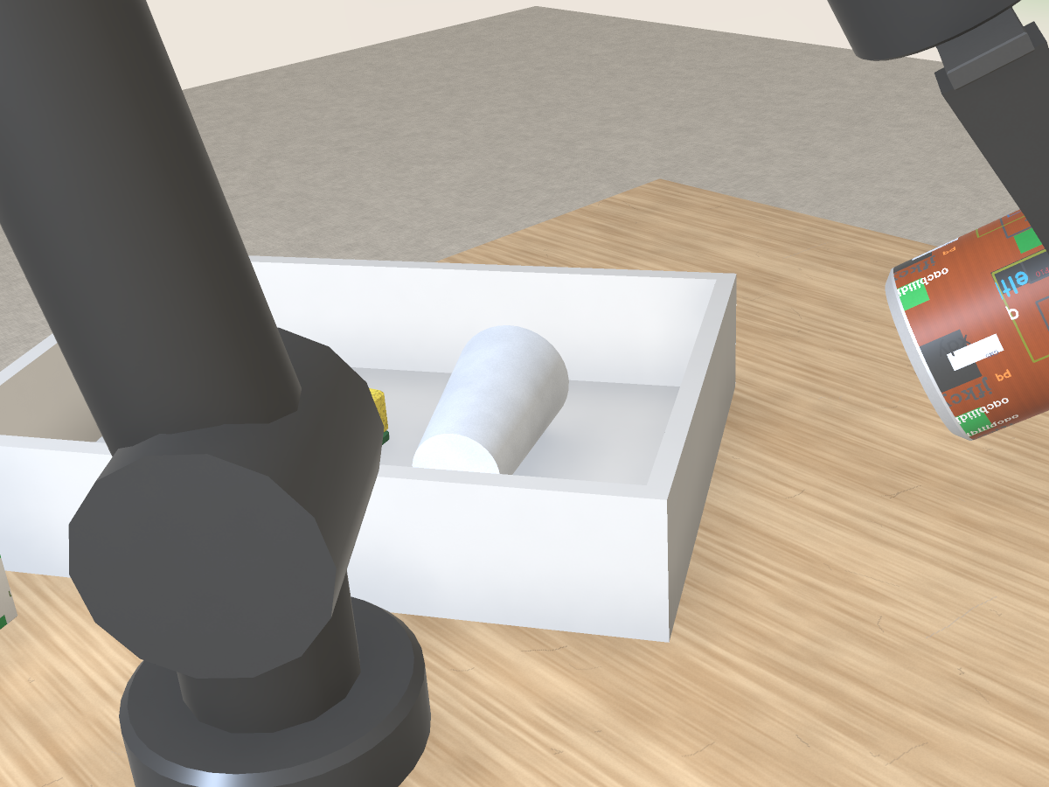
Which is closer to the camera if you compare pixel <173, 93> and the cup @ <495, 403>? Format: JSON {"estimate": "pixel <173, 93>"}
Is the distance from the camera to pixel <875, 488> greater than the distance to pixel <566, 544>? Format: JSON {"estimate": true}
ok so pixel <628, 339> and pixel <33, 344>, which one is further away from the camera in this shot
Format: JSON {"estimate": "pixel <33, 344>"}
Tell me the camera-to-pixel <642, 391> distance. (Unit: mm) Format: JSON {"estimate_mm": 812}
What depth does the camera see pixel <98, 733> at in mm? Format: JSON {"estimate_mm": 563}
